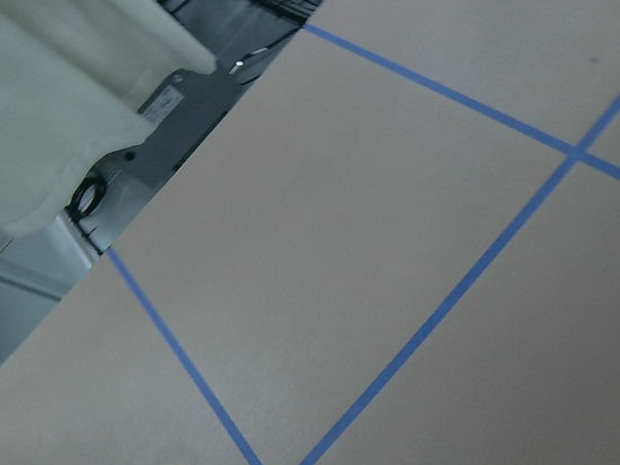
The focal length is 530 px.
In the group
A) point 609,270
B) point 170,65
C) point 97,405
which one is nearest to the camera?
point 609,270

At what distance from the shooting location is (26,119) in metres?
1.120

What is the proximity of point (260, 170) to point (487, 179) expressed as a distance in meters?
0.273

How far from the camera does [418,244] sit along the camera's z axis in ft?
1.655

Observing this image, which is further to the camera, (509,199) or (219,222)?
(219,222)

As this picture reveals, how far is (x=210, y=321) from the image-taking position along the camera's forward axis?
588mm

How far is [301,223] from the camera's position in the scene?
1.908 feet

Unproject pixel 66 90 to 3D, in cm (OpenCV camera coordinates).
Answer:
(-50.5, -29.6, 109.3)

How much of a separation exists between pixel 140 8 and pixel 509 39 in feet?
2.608

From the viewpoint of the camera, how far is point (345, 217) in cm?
55.7

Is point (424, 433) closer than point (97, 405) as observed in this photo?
Yes

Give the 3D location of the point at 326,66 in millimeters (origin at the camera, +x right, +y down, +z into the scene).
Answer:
(21, -210, 661)

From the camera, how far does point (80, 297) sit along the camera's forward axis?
70.6 centimetres

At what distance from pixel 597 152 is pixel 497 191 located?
0.089m

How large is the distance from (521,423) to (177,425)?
1.115 ft

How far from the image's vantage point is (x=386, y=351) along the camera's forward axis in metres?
0.478

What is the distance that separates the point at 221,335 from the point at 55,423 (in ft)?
0.816

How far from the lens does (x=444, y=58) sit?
0.577m

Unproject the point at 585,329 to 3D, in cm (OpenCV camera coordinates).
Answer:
(21.4, 7.5, 40.8)

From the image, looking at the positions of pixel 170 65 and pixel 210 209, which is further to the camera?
pixel 170 65

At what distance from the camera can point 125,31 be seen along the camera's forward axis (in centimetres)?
114.9

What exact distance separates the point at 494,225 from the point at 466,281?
0.059 metres

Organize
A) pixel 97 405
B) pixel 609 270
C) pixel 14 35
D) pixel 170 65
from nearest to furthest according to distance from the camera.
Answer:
1. pixel 609 270
2. pixel 97 405
3. pixel 14 35
4. pixel 170 65
